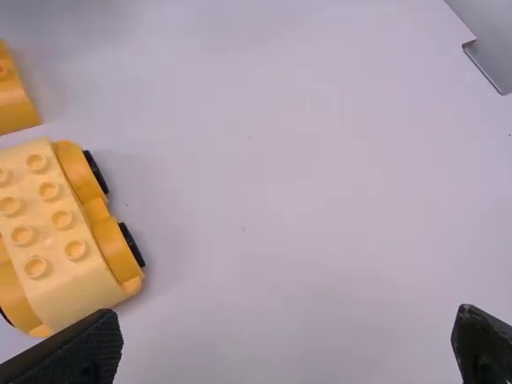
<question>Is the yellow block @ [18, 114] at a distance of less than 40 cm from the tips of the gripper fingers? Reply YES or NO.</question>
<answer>YES</answer>
